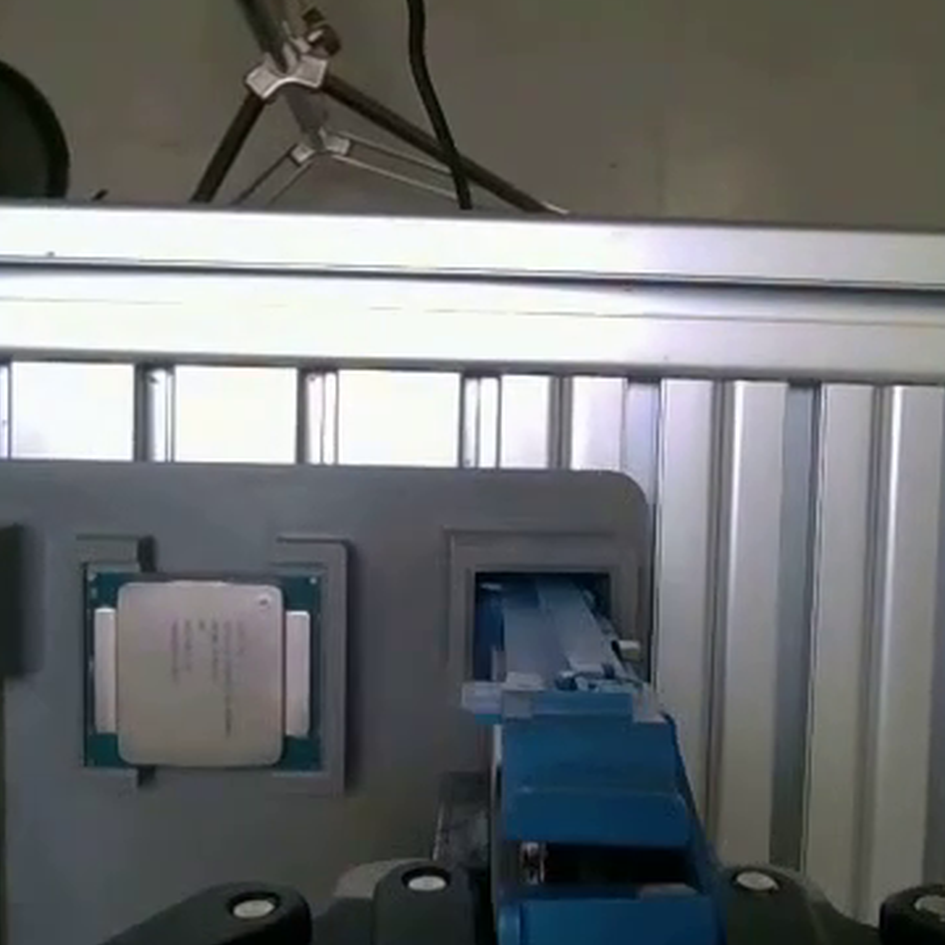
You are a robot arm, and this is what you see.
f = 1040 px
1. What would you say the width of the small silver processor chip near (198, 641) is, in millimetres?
37 millimetres
